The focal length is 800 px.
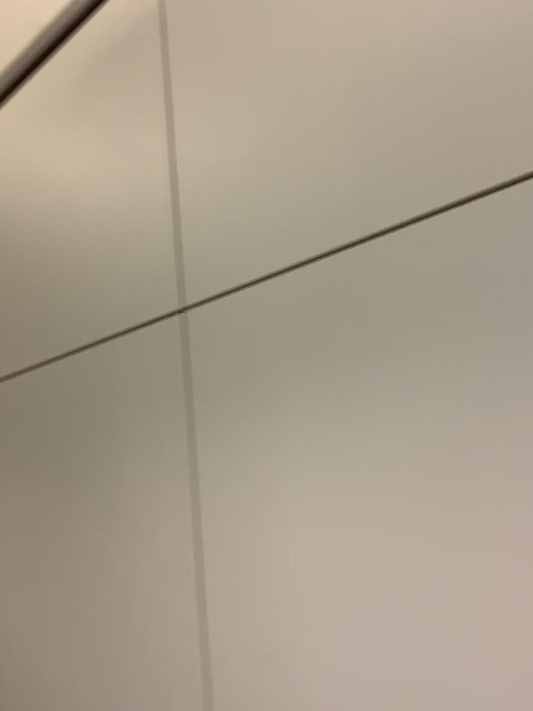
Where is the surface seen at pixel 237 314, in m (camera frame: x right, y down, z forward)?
(-0.05, -0.08, 1.52)

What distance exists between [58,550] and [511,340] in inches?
53.5

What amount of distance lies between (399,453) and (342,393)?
15 cm

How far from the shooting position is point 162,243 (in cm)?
172

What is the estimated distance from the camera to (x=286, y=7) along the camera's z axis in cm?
145

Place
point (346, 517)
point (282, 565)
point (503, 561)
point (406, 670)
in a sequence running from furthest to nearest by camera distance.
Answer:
point (282, 565) > point (346, 517) > point (406, 670) > point (503, 561)

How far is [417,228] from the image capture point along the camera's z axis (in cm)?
119

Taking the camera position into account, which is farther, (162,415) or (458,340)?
(162,415)

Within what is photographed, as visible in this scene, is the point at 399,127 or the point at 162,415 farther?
the point at 162,415

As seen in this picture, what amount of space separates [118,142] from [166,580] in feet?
3.31

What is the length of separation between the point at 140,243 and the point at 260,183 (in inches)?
16.4

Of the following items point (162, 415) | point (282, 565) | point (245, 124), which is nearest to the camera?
point (282, 565)

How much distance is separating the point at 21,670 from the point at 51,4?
5.89 feet

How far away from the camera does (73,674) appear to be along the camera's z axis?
1.91 meters

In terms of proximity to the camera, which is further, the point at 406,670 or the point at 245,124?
the point at 245,124

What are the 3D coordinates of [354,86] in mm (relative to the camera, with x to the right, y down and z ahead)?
(147, -450, 1313)

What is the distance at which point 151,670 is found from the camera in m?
1.66

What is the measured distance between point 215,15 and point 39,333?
3.23 ft

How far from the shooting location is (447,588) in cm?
112

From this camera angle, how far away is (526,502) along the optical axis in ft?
3.40

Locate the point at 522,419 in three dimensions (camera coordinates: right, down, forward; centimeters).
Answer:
(33, 8, 104)

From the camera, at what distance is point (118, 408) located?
5.99 feet

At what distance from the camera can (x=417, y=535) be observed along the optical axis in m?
1.17
